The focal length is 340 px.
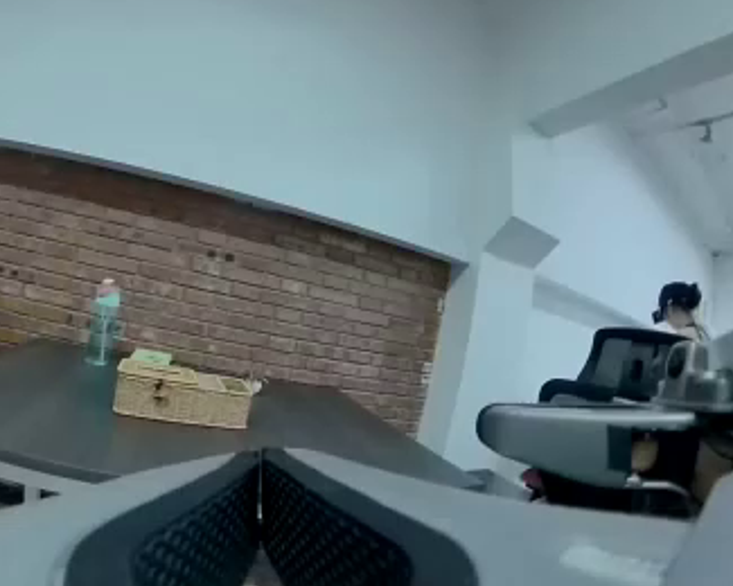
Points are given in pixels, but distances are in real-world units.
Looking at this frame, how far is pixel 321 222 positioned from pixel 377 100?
63.0cm

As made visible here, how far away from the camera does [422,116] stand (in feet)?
5.093

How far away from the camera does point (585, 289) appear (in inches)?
86.84

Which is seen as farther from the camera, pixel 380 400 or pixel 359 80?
pixel 380 400

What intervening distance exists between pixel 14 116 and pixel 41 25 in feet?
1.365

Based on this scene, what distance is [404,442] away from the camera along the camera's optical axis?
0.957 meters

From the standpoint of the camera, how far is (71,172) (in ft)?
2.982

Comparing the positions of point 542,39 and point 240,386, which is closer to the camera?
point 240,386

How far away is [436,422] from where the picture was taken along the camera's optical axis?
64.42 inches

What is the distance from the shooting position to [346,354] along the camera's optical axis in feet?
4.917

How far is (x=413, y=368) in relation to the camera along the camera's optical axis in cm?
168.7

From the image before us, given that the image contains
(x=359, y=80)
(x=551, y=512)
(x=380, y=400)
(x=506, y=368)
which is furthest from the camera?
(x=506, y=368)

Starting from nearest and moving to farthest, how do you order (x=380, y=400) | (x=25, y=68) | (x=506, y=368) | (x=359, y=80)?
(x=25, y=68) < (x=359, y=80) < (x=380, y=400) < (x=506, y=368)

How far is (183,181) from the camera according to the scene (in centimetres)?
104.6

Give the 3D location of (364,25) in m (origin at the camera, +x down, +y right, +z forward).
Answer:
(-1.272, 0.058, 1.404)

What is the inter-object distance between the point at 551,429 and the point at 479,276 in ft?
5.097

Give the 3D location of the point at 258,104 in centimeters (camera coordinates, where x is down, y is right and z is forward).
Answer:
(-72.9, -38.2, 114.9)

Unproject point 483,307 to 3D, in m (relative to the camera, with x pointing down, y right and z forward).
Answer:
(0.069, 0.556, 1.647)

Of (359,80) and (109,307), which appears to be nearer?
(109,307)

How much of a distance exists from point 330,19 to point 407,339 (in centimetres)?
154.4

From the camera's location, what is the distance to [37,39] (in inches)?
27.13

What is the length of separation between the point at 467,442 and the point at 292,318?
1047mm

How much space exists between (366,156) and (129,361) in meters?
1.181
